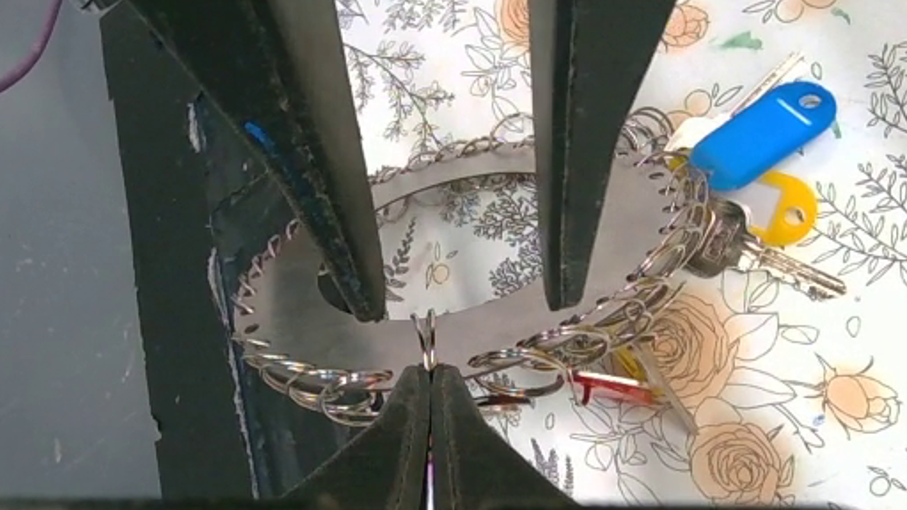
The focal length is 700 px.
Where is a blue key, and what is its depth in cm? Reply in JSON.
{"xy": [757, 139], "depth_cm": 21.5}
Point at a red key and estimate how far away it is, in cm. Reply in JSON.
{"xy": [606, 388], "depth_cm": 23.0}
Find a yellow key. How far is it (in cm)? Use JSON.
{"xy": [780, 207], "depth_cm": 22.0}
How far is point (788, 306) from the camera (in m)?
0.213
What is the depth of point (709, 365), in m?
0.221
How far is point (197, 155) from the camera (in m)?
0.357
